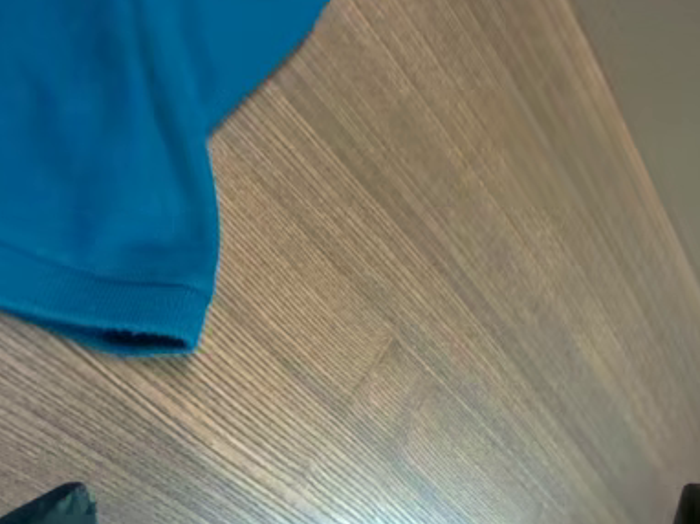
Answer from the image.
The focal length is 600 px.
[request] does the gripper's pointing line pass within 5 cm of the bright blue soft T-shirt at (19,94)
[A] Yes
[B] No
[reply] B
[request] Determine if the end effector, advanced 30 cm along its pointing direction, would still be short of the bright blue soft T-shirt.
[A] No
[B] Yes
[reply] A
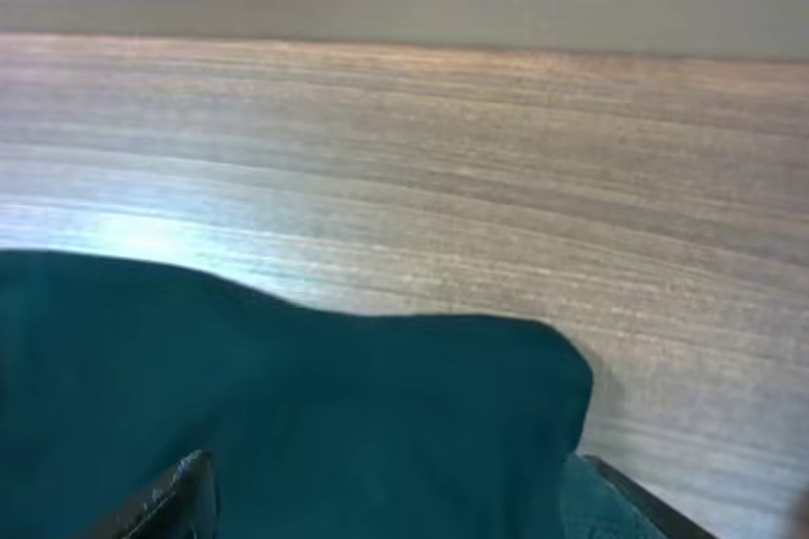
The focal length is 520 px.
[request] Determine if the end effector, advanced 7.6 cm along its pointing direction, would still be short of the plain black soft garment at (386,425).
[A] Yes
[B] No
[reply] A
